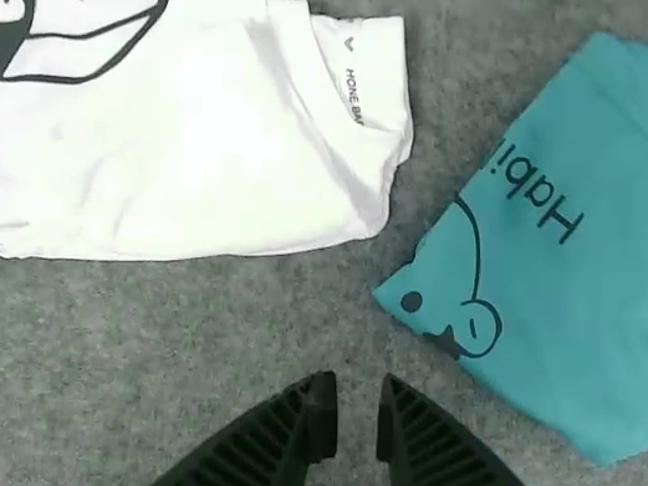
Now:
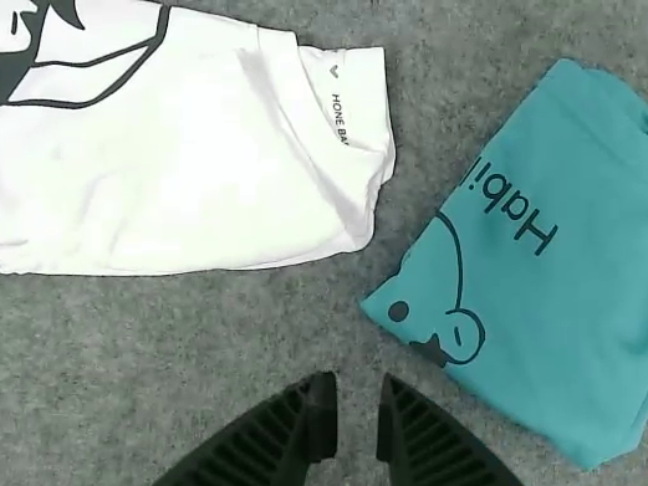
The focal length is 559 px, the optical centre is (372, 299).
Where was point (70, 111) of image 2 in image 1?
[68, 86]
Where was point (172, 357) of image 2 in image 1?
[178, 344]
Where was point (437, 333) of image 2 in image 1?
[451, 325]
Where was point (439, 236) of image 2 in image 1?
[457, 223]
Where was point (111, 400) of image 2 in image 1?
[115, 387]
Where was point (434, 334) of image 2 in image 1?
[448, 326]
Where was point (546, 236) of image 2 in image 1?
[571, 224]
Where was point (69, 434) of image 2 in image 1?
[74, 420]
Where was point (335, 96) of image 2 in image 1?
[349, 71]
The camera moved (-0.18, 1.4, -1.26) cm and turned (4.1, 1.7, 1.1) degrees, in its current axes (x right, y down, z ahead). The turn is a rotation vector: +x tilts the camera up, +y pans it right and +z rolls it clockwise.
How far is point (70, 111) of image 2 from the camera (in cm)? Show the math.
Match in image 1: (68, 86)
Lens distortion: small
With the camera's turn undone = (68, 86) rotated by (-4.1, -1.7, -1.1) degrees = (50, 133)
Parallax in y = 133 - 111 = 22 px
Pixels from centre = 133 - 299 = -166 px
Depth = (focal length · move down - pixels from centre · move ahead) / parallax = (559 · 1.4 - (-166) · (-1.26)) / 22 = (782.6 - 209.16) / 22 = 573.44 / 22 = 26.1 cm
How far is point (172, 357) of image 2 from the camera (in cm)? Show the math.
Match in image 1: (178, 344)
Lens distortion: small
With the camera's turn undone = (178, 344) rotated by (-4.1, -1.7, -1.1) degrees = (159, 389)
Parallax in y = 389 - 357 = 32 px
Pixels from centre = 389 - 299 = 90 px
Depth = (focal length · move down - pixels from centre · move ahead) / parallax = (559 · 1.4 - 90 · (-1.26)) / 32 = (782.6 - (-113.4)) / 32 = 896 / 32 = 28.0 cm
